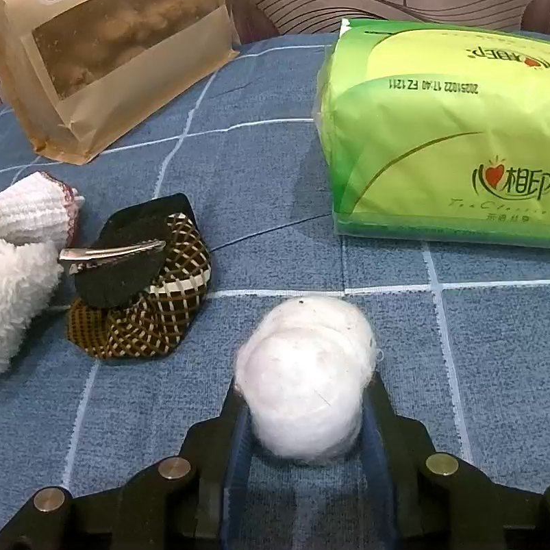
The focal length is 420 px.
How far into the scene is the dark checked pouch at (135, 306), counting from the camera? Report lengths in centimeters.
around 14 centimeters
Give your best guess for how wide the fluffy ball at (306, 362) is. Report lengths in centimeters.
around 3 centimeters
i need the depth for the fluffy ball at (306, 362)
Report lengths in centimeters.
around 10 centimeters
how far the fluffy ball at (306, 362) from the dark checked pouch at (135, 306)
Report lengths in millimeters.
around 72 millimeters
